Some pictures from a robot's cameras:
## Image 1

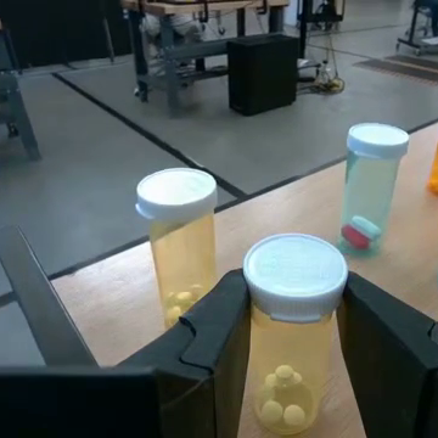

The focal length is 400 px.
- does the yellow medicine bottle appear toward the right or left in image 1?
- Right.
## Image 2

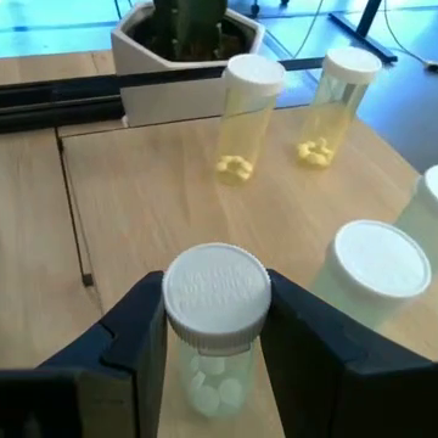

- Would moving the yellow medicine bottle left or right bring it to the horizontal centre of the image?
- Left.
